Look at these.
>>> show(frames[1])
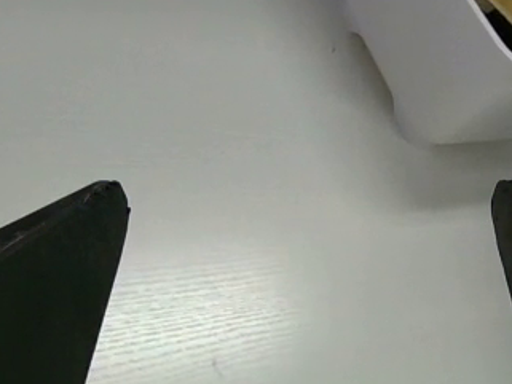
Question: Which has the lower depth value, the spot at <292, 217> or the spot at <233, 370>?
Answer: spot at <233, 370>

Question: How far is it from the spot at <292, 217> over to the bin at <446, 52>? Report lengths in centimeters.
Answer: 21.2

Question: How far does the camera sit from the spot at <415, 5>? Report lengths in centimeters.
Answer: 58.6

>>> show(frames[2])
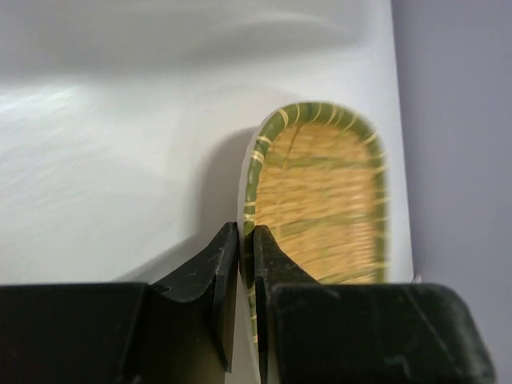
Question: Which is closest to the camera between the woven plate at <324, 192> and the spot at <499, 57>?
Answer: woven plate at <324, 192>

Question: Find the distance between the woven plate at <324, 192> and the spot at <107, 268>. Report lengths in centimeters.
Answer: 15.4

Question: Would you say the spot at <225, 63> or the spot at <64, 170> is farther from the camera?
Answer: spot at <225, 63>

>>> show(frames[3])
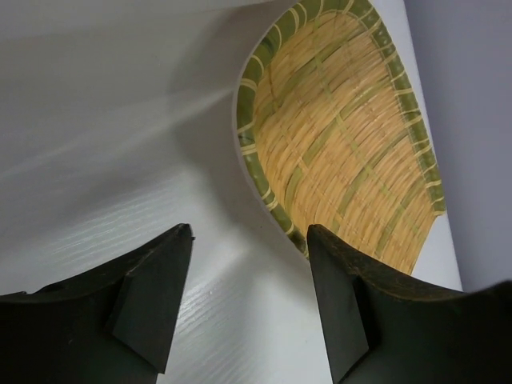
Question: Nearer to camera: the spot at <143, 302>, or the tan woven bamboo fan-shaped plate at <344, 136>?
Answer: spot at <143, 302>

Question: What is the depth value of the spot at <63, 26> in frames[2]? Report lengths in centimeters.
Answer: 10.9

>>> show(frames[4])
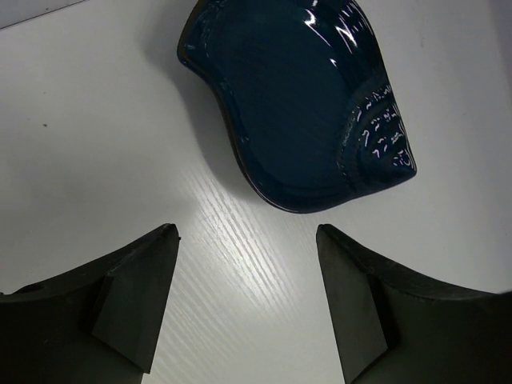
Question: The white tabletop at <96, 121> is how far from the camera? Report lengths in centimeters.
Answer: 17.9

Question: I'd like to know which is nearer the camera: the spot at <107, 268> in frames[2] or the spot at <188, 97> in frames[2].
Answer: spot at <107, 268> in frames[2]

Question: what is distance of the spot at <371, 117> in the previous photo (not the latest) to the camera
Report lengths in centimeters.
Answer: 22.1

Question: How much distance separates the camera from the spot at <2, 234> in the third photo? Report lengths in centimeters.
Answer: 10.2

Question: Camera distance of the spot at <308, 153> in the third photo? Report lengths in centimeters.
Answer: 19.3

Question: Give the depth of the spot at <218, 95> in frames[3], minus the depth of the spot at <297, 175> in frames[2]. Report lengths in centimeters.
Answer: -5.0

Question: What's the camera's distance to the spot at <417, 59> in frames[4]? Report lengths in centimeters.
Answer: 31.4

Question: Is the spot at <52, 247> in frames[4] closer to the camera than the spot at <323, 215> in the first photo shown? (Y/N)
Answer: Y

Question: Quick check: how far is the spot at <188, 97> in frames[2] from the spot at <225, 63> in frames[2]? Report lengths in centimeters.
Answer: 3.5

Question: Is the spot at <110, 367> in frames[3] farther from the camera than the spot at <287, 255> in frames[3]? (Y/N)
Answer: N

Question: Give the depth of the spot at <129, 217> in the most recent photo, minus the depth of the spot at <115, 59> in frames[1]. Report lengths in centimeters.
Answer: -34.9

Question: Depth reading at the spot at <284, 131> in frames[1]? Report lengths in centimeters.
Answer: 58.0

